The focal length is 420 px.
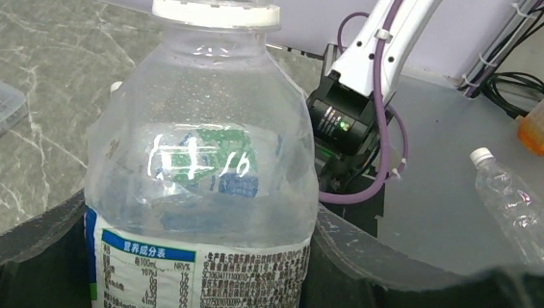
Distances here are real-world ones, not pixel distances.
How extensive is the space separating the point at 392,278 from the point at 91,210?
0.207 feet

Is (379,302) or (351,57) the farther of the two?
(351,57)

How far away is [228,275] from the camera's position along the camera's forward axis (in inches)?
3.46

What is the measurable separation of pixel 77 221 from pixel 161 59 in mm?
43

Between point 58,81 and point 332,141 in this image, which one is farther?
point 58,81

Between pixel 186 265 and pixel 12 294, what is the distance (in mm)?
33

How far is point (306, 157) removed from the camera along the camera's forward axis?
10.4 cm

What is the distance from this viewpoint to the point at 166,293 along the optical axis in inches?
3.43

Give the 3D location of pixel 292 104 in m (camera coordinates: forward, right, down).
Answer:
(0.103, 0.005, -0.012)

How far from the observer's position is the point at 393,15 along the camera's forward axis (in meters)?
0.410

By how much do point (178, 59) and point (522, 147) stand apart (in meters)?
0.876

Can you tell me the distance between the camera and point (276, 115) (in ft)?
0.317

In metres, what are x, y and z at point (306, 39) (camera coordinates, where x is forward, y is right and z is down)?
(0.916, 0.074, -0.250)

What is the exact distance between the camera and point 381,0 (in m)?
0.416

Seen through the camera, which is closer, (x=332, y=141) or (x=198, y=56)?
(x=198, y=56)

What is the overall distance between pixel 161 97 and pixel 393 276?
5.7cm

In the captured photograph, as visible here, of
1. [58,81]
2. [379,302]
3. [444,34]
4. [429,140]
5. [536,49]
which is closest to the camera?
[379,302]

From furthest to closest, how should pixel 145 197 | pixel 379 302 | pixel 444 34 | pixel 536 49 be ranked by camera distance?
pixel 536 49, pixel 444 34, pixel 145 197, pixel 379 302

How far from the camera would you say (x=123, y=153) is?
86 millimetres

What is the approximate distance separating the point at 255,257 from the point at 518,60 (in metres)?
1.105

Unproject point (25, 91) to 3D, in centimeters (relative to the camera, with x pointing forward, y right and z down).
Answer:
(65.6, -42.0, -10.5)

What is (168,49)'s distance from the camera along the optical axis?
9.3 centimetres

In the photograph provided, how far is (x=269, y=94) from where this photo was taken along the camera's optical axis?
3.81 inches
